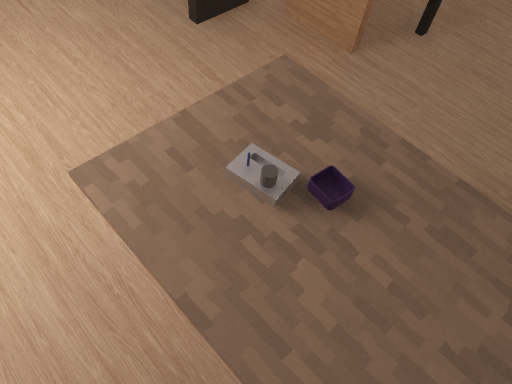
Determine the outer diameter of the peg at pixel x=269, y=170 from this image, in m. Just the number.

0.045

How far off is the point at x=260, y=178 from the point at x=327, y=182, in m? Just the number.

0.209

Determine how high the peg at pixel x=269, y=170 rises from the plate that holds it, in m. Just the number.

0.046

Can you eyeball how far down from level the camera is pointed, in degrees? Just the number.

55

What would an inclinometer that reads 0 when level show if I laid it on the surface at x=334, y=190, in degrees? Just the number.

0

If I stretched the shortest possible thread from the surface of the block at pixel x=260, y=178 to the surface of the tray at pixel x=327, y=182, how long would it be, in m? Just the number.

0.031

